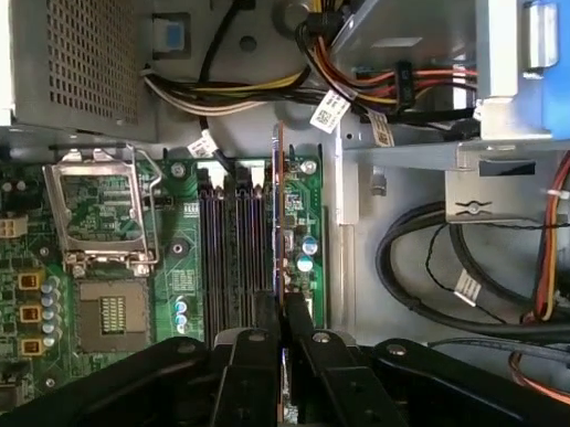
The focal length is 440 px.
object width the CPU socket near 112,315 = 3.9 centimetres
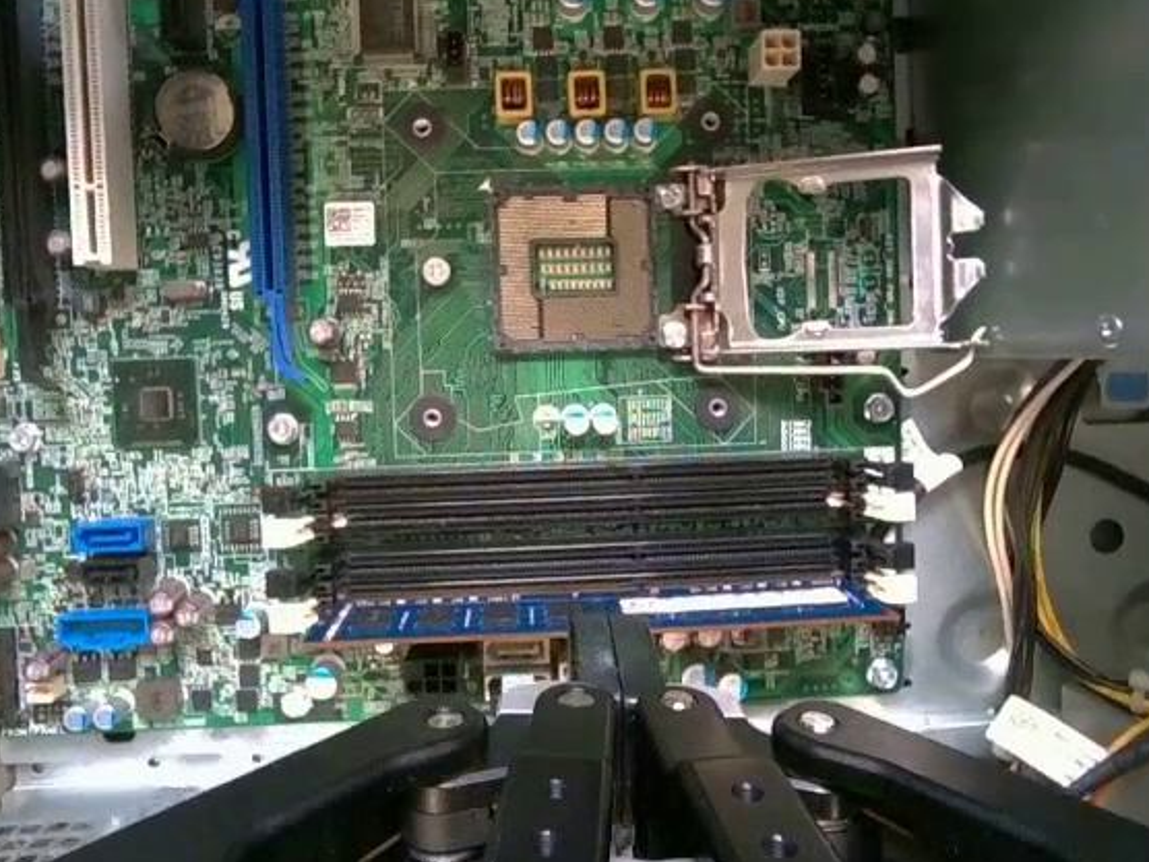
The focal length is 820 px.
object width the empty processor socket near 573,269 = 3.9 centimetres
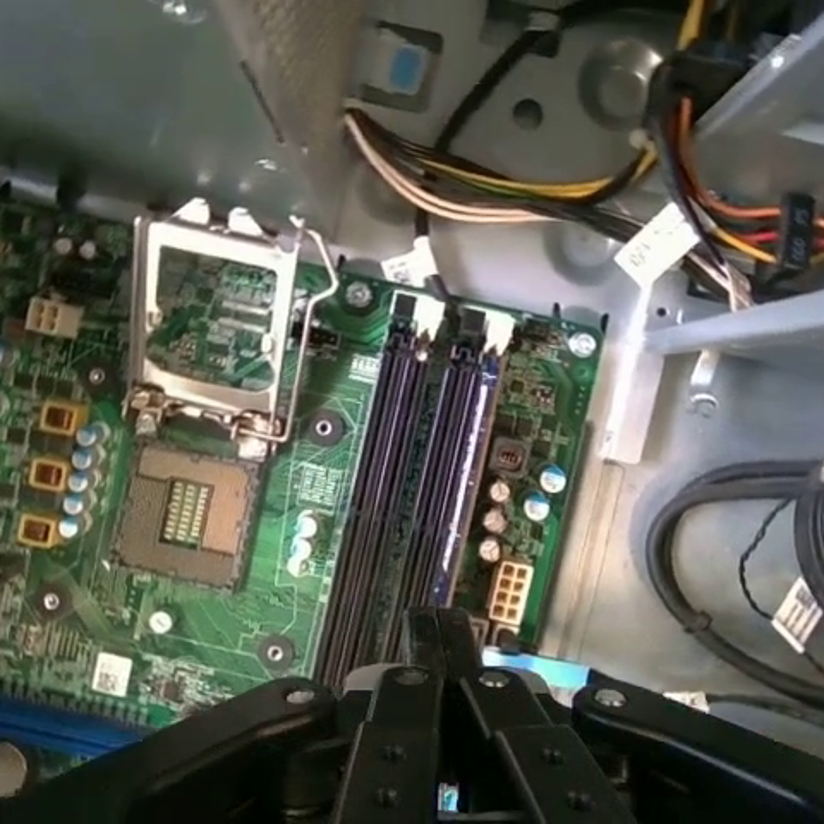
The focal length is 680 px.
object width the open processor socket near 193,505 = 4.0 centimetres
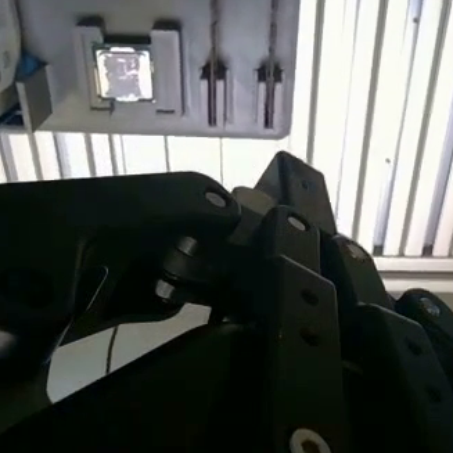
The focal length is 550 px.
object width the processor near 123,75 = 3.5 centimetres
